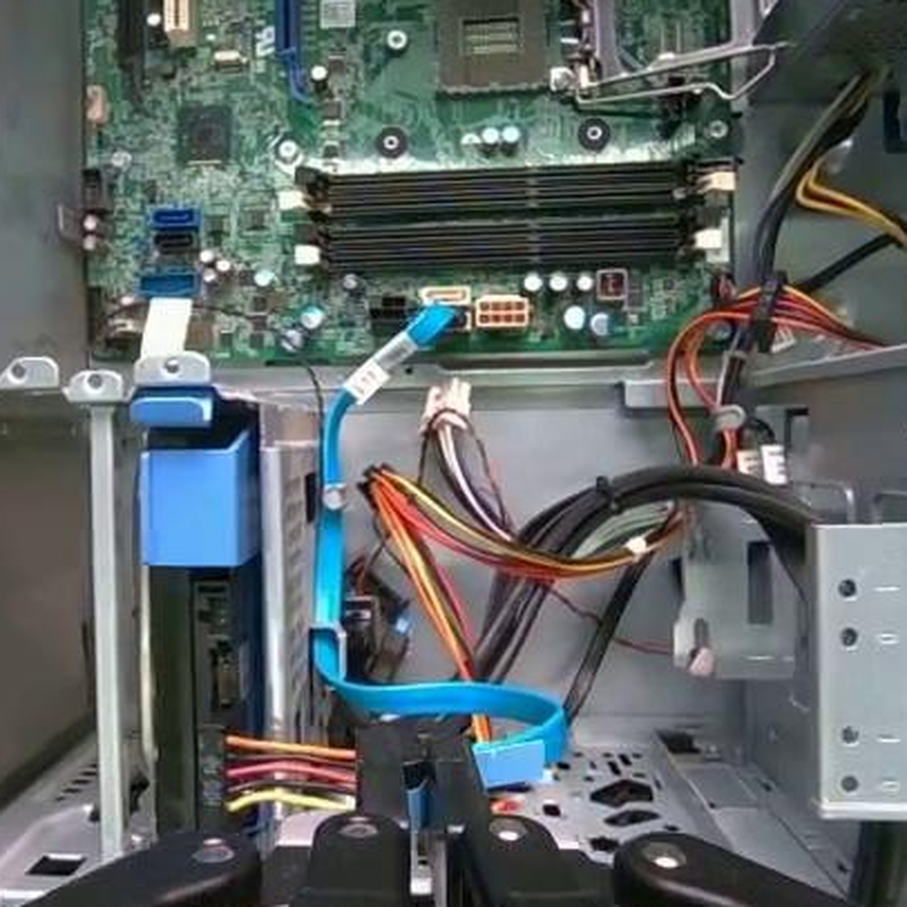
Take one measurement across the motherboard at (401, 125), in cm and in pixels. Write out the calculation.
Real size ≈ 24.5 cm
Opposite edges: (90, 125), (736, 125)
Apparent size = 736 − 90 = 646 px
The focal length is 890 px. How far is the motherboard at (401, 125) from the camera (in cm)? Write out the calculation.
Distance from the camera = focal length × real size ÷ apparent size = 890 × 24.5 ÷ 646 = 33.8 cm
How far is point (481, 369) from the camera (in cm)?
34.3
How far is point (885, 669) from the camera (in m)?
0.180
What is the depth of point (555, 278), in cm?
31.9
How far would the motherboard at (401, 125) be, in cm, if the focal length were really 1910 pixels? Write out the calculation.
Distance from the camera = focal length × real size ÷ apparent size = 1910 × 24.5 ÷ 646 = 72.4 cm
